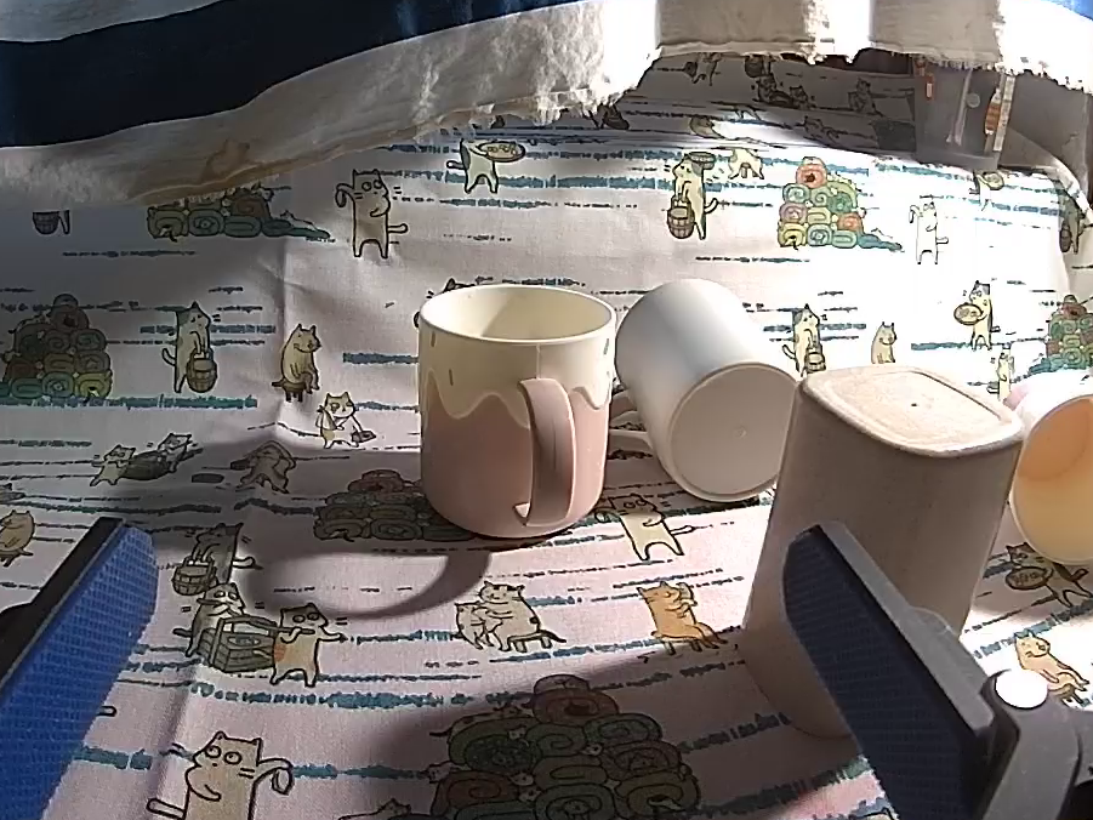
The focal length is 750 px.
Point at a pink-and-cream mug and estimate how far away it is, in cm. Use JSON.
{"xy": [518, 371], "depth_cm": 27.2}
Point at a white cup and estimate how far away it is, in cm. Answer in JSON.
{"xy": [700, 371], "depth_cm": 30.9}
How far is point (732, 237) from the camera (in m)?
0.45
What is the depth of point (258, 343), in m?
0.42
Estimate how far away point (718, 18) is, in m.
0.38
